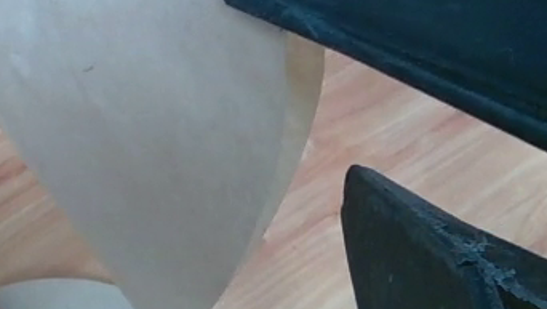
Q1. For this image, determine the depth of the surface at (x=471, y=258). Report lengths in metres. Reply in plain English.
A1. The surface at (x=471, y=258) lies at roughly 0.101 metres from the camera.

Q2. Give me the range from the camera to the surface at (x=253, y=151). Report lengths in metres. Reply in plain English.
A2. The depth of the surface at (x=253, y=151) is 0.151 metres.

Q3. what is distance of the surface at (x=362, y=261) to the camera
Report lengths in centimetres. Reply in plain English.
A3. In camera coordinates, the surface at (x=362, y=261) has a depth of 14.2 centimetres.

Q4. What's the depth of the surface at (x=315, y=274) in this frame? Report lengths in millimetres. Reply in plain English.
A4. The surface at (x=315, y=274) lies at roughly 410 millimetres from the camera.

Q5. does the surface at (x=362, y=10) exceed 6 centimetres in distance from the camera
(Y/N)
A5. Y.

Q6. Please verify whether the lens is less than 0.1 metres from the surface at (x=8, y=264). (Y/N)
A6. N.

